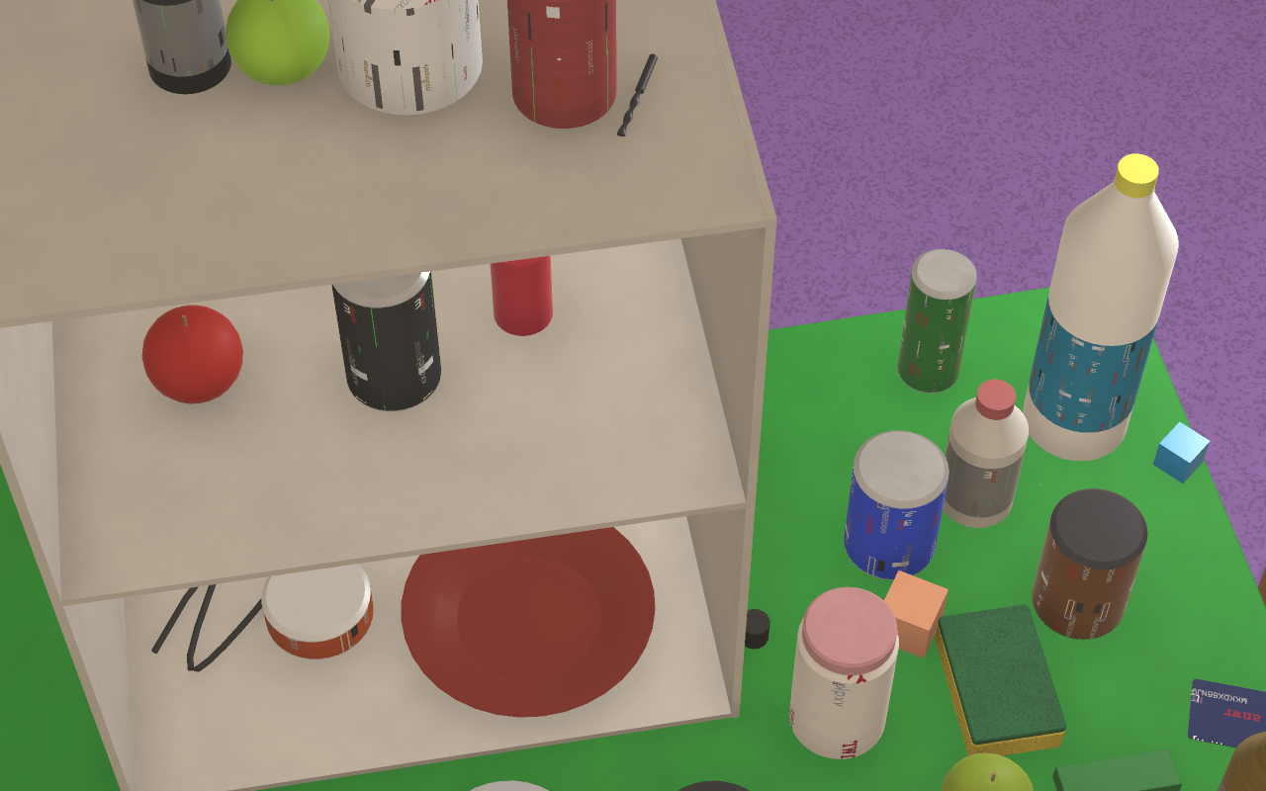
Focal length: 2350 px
i need the depth for the block @ <1181, 452>
In m, please.
Answer: 1.93 metres
If you measured from the camera, would point <745, 245> or the sponge @ <999, 681> be closer?
Answer: point <745, 245>
How far off is the plate @ <529, 620> from whoever took this picture, in m?
Answer: 1.86 metres
the depth at the bottle @ <1101, 315>, in m?
Answer: 1.81 metres
What's the z-distance of point <1007, 702> from the camera, in m?
Answer: 1.79 metres
